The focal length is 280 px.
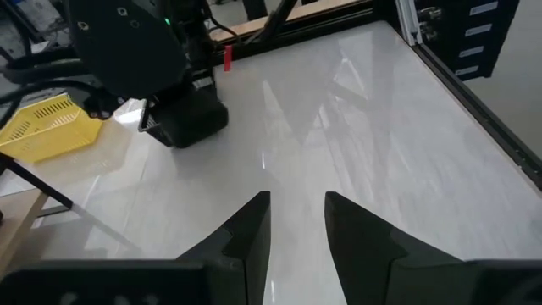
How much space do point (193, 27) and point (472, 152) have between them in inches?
18.77

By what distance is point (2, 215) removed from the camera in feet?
1.05

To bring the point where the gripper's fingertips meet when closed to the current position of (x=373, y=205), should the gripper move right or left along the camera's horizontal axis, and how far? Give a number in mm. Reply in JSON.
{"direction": "right", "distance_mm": 87}

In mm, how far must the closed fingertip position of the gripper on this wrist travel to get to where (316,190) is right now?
188

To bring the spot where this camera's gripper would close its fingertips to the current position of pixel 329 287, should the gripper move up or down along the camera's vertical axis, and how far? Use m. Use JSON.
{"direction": "down", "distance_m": 0.091}

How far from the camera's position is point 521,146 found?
10.55 inches

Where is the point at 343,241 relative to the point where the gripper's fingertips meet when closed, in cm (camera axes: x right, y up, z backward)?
(1.1, -0.7, 2.6)

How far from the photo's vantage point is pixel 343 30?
50.9 cm

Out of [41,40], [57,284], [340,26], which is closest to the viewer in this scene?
[57,284]

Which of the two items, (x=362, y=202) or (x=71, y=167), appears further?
(x=71, y=167)

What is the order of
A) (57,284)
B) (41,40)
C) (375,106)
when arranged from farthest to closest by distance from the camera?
(41,40)
(375,106)
(57,284)

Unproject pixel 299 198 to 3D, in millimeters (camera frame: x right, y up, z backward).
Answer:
(27, -46, -291)

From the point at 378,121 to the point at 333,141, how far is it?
62 mm

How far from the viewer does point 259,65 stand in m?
0.50

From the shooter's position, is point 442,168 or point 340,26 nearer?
point 442,168

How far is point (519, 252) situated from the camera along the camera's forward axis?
0.687ft

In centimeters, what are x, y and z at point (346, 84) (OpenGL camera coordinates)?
(10.8, 10.4, -40.1)

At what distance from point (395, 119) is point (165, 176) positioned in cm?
30.4

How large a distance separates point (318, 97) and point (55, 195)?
0.38 meters

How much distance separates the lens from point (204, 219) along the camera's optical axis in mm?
304

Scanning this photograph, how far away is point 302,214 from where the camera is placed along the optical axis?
0.911ft

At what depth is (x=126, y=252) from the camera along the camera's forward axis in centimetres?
30.0

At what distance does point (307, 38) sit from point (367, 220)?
501 millimetres

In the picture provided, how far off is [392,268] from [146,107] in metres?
0.39

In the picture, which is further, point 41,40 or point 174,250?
point 41,40

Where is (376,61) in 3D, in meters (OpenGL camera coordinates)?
(0.158, 0.144, -0.420)

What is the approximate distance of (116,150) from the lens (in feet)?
1.43
